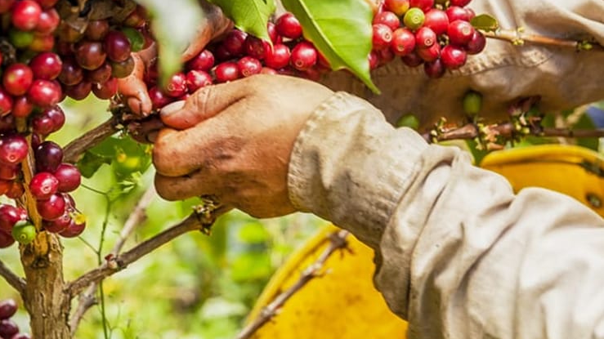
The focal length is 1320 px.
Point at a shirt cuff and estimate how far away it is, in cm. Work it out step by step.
Position in the image: (352, 167)
Endpoints: (343, 92), (361, 240)
Apparent size = sqrt((361 - 343)^2 + (240 - 92)^2) = 149 px
True size: about 8.4 cm
Distance from the camera = focal length * true size / apparent size = 1320 * 8.4 / 149 = 74.4 cm
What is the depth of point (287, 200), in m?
0.779
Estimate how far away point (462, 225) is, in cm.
72.1
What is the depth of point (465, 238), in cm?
71.7
